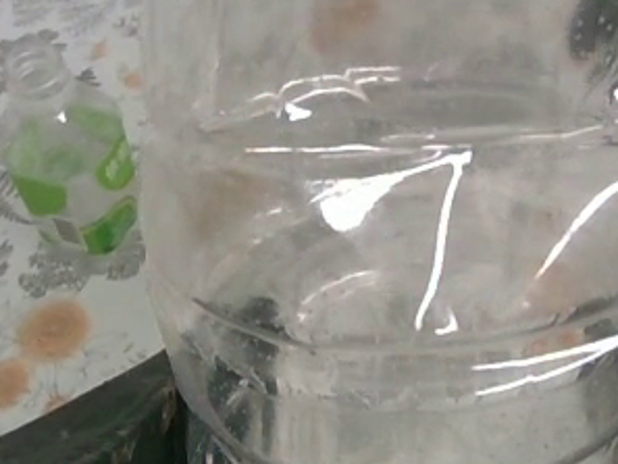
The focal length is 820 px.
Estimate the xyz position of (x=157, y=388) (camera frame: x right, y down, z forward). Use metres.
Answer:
(-0.018, 0.019, 0.104)

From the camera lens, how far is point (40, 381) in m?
0.505

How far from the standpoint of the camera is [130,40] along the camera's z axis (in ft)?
2.192

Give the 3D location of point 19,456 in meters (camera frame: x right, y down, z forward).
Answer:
(-0.027, 0.021, 0.082)

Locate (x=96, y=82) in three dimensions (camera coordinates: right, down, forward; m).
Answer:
(-0.158, -0.114, 0.642)

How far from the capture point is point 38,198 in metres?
0.482

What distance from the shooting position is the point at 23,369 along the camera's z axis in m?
0.510

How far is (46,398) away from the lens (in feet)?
1.638

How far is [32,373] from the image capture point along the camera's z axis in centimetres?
50.9

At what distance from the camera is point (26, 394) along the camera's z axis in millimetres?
501

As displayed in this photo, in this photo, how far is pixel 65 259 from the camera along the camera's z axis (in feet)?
1.816

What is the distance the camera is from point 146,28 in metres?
0.675
